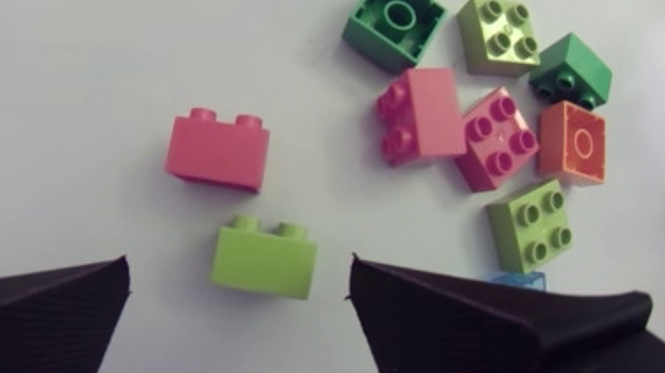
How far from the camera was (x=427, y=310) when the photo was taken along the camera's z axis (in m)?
0.077

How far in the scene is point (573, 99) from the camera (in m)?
0.165

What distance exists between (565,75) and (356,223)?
0.116 meters

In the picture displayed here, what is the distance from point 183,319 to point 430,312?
0.108m

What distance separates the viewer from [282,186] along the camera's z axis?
0.511ft

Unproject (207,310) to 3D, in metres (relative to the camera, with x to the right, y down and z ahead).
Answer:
(-0.047, 0.049, 0.147)

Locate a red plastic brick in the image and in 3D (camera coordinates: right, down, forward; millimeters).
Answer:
(218,147), at (-36, -12, 122)

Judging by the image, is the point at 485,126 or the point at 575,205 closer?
the point at 485,126

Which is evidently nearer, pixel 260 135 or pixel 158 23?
pixel 260 135

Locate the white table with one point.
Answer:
[7, 53]

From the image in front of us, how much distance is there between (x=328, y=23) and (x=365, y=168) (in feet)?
0.211

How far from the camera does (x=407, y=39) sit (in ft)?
0.523

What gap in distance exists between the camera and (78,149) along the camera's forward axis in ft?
0.465

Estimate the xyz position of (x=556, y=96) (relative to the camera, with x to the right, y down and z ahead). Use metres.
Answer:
(0.113, -0.041, 0.173)

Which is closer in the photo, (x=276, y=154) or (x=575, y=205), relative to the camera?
(x=276, y=154)

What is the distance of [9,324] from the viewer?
4.6 cm

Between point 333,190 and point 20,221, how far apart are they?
136mm

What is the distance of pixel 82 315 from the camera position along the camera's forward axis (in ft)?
0.233

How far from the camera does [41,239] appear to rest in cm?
13.6
